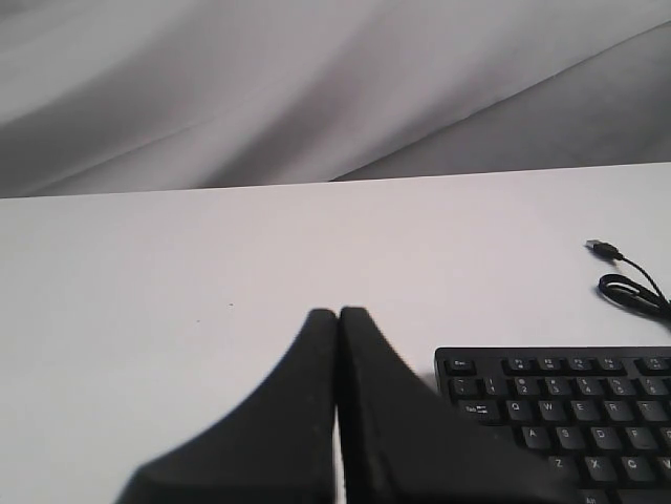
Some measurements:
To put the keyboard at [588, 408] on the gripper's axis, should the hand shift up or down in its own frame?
Move the gripper down.

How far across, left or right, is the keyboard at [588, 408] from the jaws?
From here, 15.3 cm to the right.

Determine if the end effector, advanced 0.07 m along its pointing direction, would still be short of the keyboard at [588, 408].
Yes

